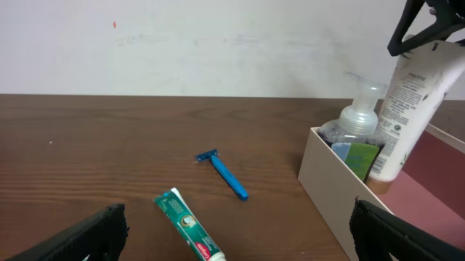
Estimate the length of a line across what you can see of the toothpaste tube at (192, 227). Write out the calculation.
Physical size ≈ 2.2 cm
Edges: (182, 235), (199, 223)
Size in the image = √((199 - 182)² + (235 - 223)²) = 21 px
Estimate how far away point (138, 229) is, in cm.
27.8
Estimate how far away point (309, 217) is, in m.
0.305
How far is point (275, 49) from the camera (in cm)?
56.6
